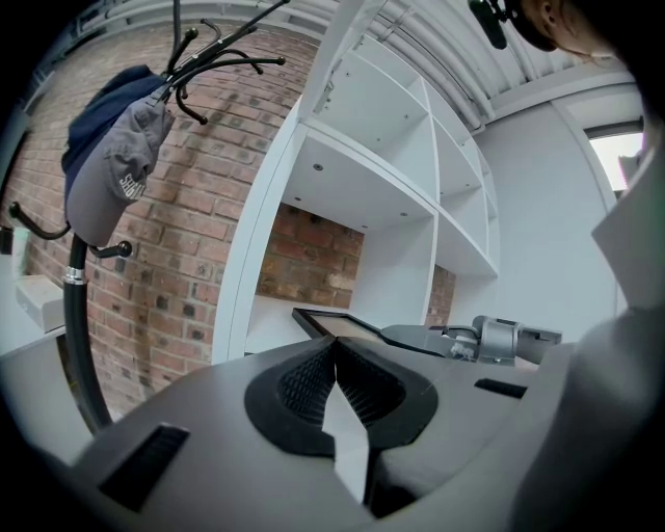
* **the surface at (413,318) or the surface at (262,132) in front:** The surface at (413,318).
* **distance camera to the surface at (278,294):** 45 centimeters.
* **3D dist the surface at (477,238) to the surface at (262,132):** 89 centimeters.
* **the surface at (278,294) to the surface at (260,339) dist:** 31 centimeters.
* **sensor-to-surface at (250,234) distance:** 14 centimeters.
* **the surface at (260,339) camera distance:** 15 centimeters.
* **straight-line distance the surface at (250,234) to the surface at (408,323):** 29 centimeters.
